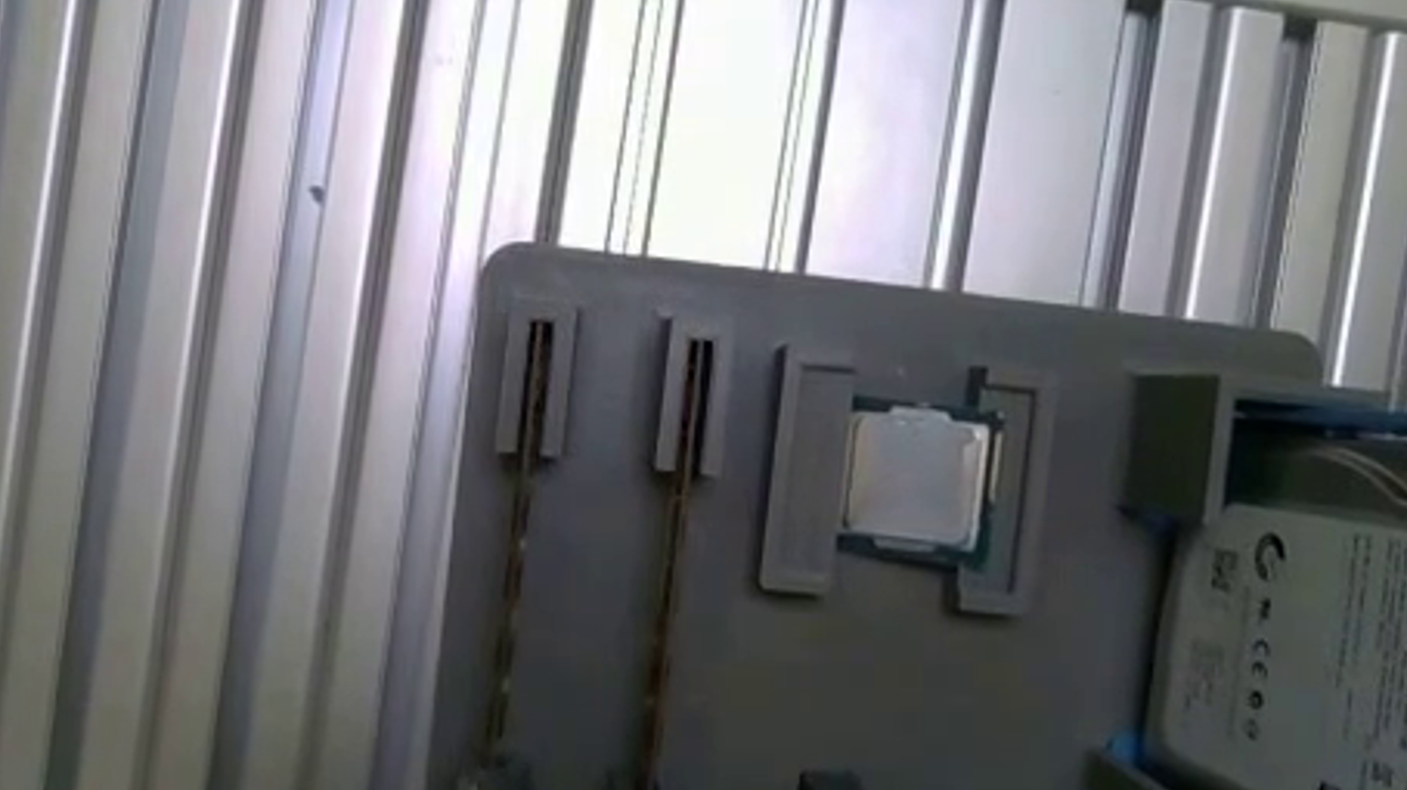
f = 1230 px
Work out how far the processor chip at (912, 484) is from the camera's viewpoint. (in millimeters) around 287 mm
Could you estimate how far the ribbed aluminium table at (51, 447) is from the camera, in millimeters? around 299 mm
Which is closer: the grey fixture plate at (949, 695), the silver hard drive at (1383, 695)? the silver hard drive
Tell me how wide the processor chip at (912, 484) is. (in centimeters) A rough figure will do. around 3 cm
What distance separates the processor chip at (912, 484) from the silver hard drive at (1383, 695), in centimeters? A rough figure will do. around 10 cm
